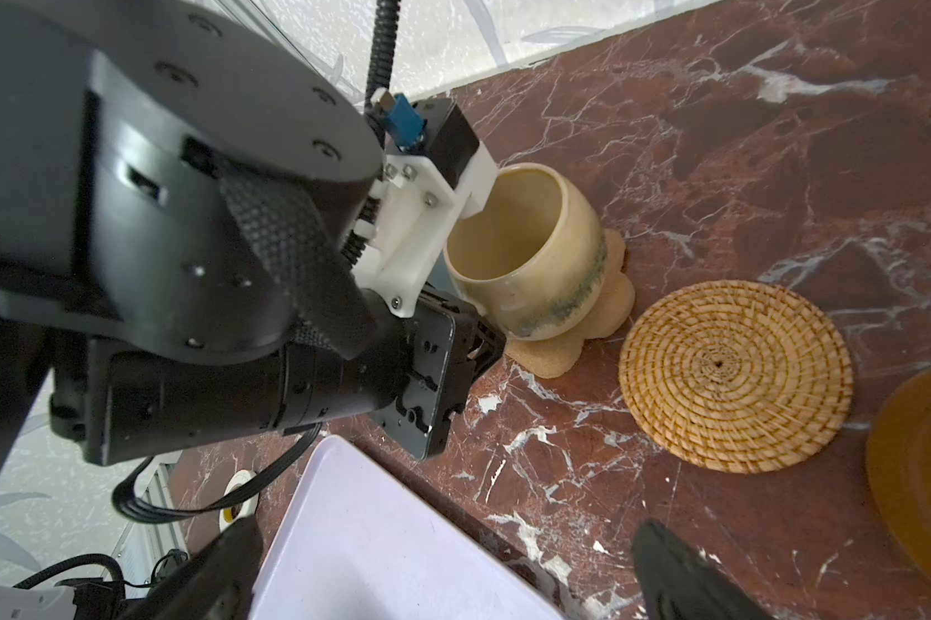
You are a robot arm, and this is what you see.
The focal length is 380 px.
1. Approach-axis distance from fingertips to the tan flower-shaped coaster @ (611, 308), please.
Roughly 18.0 cm.
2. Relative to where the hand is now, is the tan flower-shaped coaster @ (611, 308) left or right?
That's right.
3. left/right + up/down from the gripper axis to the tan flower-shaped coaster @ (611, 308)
Move the gripper 12.4 cm right and 2.6 cm down.
